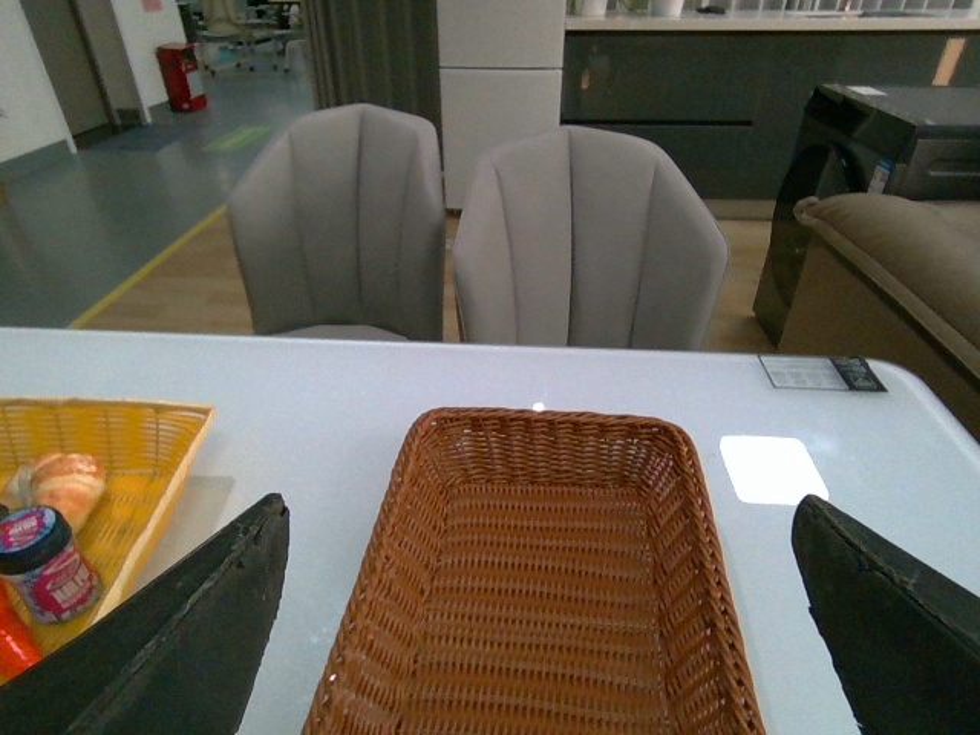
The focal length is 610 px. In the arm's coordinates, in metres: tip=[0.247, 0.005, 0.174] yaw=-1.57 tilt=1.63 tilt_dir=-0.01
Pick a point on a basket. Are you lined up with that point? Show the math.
Basket: at (542, 585)
Spot straight below the gripper: below the picture
Offset right in the picture ≈ 0.028 m
Offset up in the picture ≈ 0.272 m
Picture right, in the arm's axes = (cos(yaw), sin(yaw)) = (cos(-1.57), sin(-1.57)) = (0.001, -1.000)
Picture up, in the arm's axes = (-sin(yaw), cos(yaw)) = (1.000, 0.001)
Move = offset right · picture right + offset up · picture up = 0.028 · (0.001, -1.000) + 0.272 · (1.000, 0.001) = (0.272, -0.028) m
New position = tip + move = (0.247, 0.005) + (0.272, -0.028) = (0.519, -0.023) m
Distance to move = √(0.272² + (-0.028)²) = 0.273 m
Lined up (within 0.02 m)? 0.273 ≥ 0.02, so no
